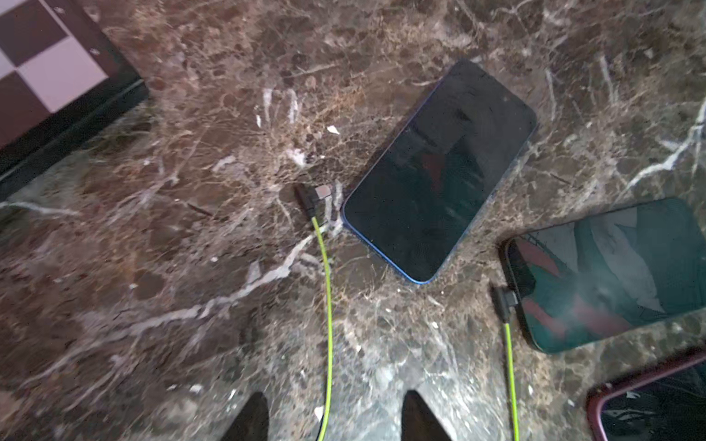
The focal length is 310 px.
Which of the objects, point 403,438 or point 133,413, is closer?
point 403,438

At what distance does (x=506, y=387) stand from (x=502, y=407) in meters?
0.011

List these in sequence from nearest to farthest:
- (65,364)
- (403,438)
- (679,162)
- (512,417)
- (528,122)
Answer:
(403,438) → (65,364) → (512,417) → (528,122) → (679,162)

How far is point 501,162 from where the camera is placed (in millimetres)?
219

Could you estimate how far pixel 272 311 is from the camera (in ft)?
0.592

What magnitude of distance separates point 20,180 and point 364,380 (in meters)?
0.222

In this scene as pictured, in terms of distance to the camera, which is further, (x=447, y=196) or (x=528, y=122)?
(x=528, y=122)

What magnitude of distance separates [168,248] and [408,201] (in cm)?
14.9

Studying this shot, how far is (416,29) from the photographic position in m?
0.246

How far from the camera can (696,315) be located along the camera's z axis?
0.230 m

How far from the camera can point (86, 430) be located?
15.0 centimetres

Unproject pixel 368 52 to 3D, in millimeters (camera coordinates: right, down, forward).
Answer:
(10, -115, 234)

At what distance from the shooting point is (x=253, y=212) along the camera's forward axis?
192 mm

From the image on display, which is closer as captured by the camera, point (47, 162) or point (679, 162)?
point (47, 162)

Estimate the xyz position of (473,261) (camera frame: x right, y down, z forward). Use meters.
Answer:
(0.078, 0.026, 0.210)

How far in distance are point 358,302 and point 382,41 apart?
179 millimetres

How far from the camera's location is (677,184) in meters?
0.254

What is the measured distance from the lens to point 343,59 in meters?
0.229

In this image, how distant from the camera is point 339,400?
0.176 meters

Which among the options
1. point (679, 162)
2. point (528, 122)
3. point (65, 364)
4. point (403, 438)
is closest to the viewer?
point (403, 438)

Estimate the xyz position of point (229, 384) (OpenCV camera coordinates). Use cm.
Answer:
(-6.9, 8.6, 16.7)

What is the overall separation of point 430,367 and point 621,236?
0.523 ft

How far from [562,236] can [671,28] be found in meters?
0.225
